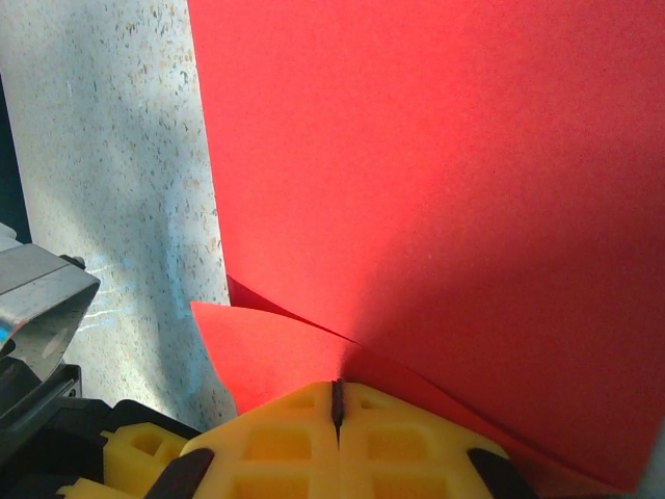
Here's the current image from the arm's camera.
1. Nearer to camera: the point at <396, 376>, or the point at <103, 272>?
The point at <396, 376> is closer to the camera.
2. Is the point at <326, 160> at a shallower depth than the point at <210, 181>?
Yes
3. Say the depth of the point at <217, 131>.
The camera is 11.9cm from the point at <217, 131>.
4. Which is closest to the camera between the point at <631, 371> and the point at <213, 242>?
That would be the point at <631, 371>.
